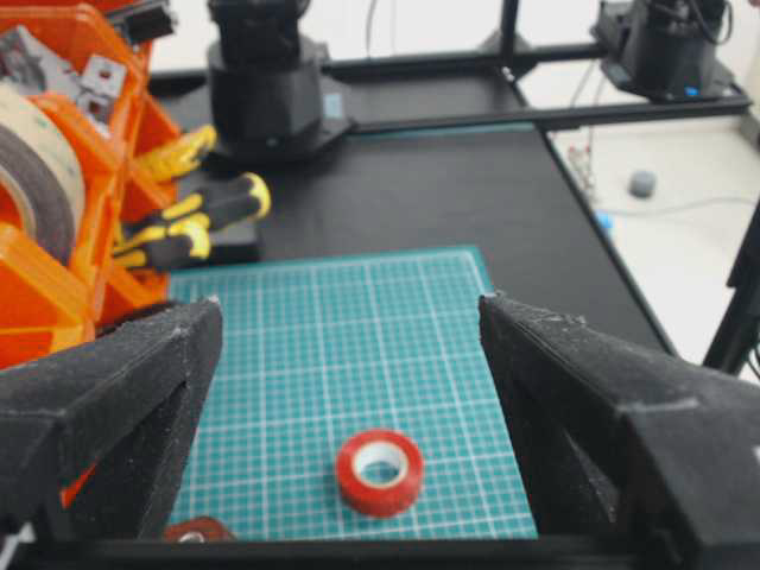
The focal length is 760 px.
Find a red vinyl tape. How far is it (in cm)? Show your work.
Pixel: (386, 499)
Edge pixels: (336, 473), (423, 473)
Span in the image = 423 − 336 = 87 px
Physical span ≈ 5.9 cm
Depth = focal length × physical span ÷ span in the image = 760 × 5.9 ÷ 87 = 51.5 cm
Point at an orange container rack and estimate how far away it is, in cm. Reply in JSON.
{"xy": [56, 305], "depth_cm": 28.9}
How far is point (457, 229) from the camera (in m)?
0.765
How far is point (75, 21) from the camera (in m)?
0.426
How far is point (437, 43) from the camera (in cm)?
226.5
